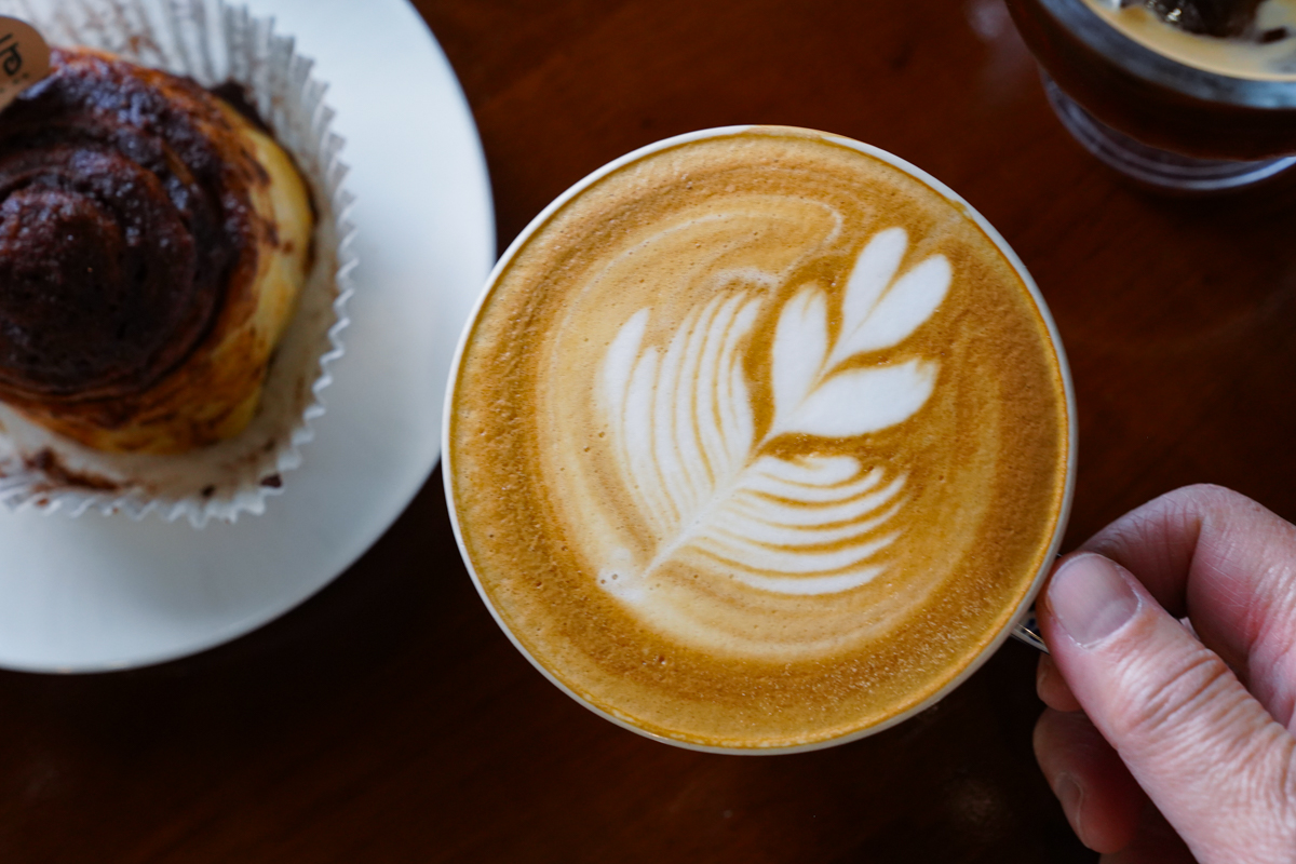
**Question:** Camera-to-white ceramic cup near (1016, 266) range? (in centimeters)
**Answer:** 19 cm

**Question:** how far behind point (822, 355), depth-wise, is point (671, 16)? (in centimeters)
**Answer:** 6 cm

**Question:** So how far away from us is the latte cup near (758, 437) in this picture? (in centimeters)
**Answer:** 19 cm

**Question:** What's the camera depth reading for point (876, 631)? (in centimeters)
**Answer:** 19 cm

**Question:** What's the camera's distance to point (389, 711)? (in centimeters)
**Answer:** 25 cm

